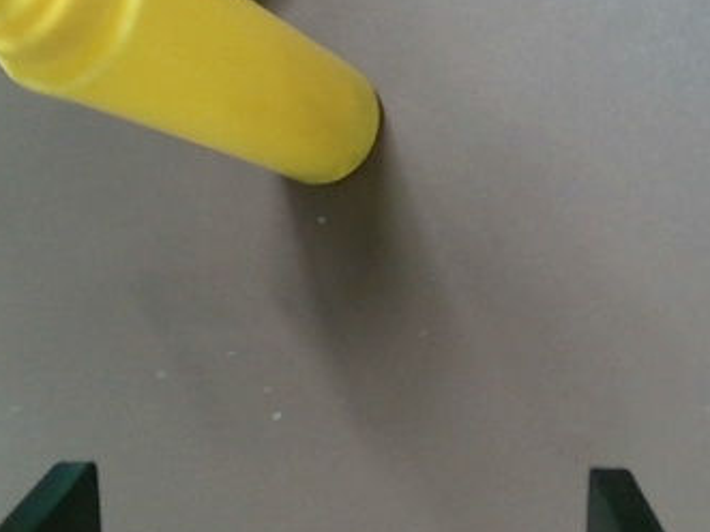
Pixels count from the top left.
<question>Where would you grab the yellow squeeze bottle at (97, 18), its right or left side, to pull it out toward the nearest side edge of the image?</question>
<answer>Left.</answer>
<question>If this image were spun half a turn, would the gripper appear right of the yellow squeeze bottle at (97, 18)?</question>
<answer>No.</answer>
